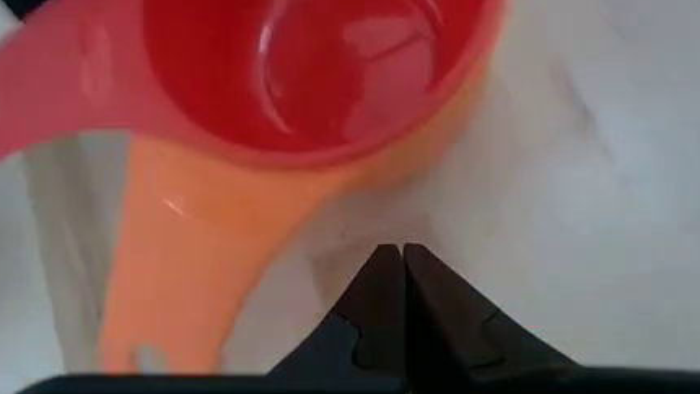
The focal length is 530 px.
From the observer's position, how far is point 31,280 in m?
0.177

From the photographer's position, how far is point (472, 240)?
0.491ft

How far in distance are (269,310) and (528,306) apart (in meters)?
0.075

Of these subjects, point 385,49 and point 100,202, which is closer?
point 385,49

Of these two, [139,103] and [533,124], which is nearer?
[139,103]

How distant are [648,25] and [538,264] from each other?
0.246 feet

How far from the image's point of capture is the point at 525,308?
0.145 metres

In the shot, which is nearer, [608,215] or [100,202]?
[608,215]

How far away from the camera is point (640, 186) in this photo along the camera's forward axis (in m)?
0.142

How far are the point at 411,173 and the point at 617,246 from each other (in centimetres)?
5.9

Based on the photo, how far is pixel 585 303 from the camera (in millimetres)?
141

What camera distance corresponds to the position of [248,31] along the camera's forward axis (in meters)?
0.153

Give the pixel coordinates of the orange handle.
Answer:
[184,282]

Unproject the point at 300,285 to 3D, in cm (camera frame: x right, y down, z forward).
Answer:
(-1.5, 2.6, 15.9)

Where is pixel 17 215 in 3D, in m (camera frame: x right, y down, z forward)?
(-0.117, 0.007, 0.182)

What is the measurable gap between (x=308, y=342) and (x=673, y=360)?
4.52 inches

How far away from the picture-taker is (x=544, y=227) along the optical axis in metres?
0.146

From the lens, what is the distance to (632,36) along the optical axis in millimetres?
147
